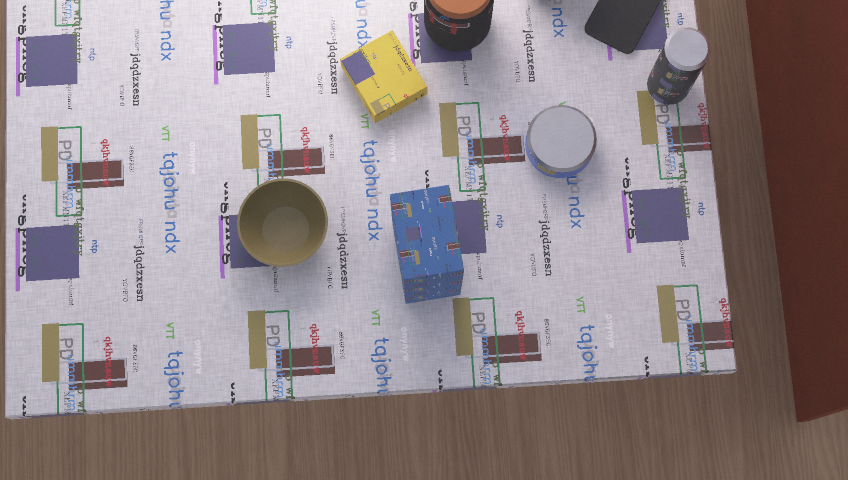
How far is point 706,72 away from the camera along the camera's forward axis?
8.446 ft

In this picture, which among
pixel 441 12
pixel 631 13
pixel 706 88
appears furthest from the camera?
pixel 706 88

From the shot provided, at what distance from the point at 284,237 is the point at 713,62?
48.00 inches

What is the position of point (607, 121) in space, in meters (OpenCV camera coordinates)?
(0.227, -0.147, 1.687)

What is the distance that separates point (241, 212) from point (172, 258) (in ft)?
0.354

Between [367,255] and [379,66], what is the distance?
23.3 centimetres

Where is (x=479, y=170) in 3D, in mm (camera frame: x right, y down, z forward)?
(68, -85, 1674)

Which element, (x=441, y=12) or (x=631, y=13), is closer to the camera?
(x=441, y=12)

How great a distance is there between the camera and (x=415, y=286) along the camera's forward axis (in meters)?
1.536

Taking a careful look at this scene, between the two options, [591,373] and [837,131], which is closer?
[591,373]

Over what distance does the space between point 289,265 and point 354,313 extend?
0.327ft

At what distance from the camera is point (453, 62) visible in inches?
67.08

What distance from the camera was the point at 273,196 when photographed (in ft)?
5.411

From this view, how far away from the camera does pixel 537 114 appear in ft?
5.434

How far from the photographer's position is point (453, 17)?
1.601 metres

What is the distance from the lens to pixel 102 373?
1.619m

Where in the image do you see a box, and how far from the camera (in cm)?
(383,76), 166.9 cm

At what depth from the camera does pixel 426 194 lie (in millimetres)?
1507
